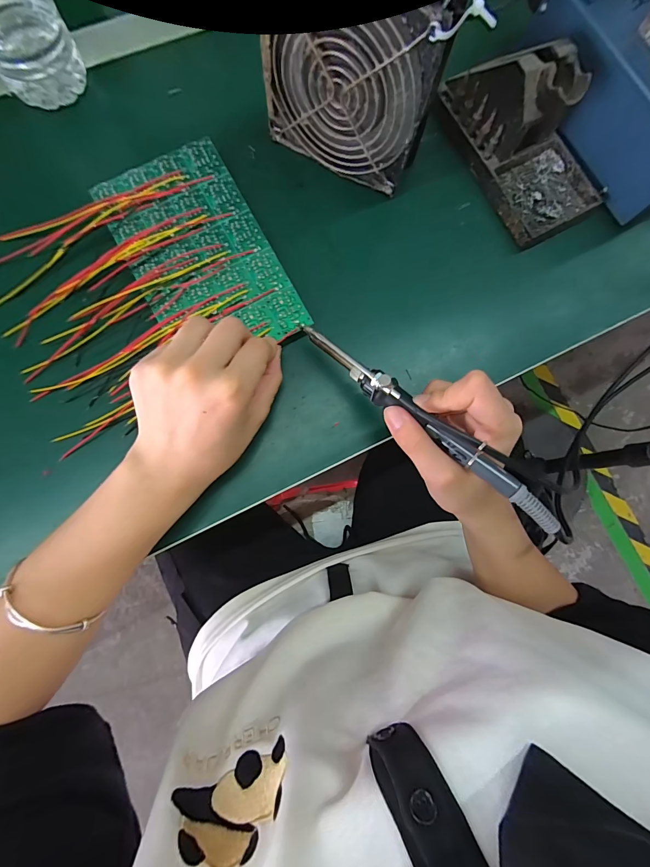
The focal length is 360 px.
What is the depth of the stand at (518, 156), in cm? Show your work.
Endpoints: (494, 59), (575, 222)
Real span: about 14.5 cm
Span in the image = sqrt((575 - 494)^2 + (222 - 59)^2) = 182 px
Depth = focal length * real span / span in the image = 360 * 14.5 / 182 = 28.7 cm
